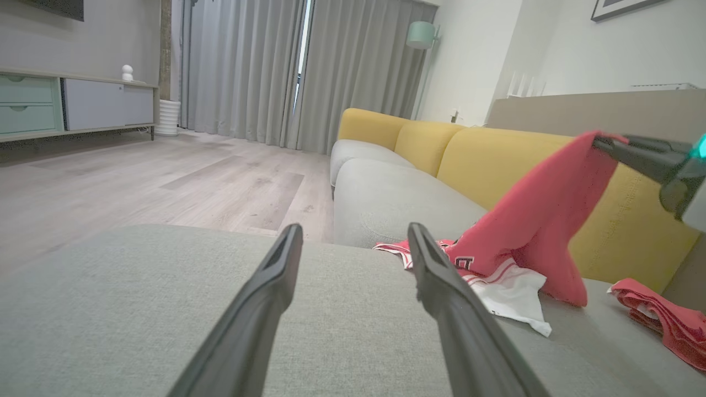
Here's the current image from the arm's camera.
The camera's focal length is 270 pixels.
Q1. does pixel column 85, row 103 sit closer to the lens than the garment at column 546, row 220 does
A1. No

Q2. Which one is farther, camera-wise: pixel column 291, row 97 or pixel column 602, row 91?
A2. Pixel column 291, row 97

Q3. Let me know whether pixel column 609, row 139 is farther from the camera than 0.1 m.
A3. Yes

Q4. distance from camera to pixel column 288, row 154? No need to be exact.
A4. Roughly 3.1 m

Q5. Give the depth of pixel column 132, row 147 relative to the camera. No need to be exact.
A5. Roughly 2.1 m

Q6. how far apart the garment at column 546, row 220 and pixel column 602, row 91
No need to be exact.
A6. Roughly 1.5 m

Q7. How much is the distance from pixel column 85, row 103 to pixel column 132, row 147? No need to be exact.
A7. Roughly 0.5 m

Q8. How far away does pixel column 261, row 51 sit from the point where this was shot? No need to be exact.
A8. Roughly 3.2 m

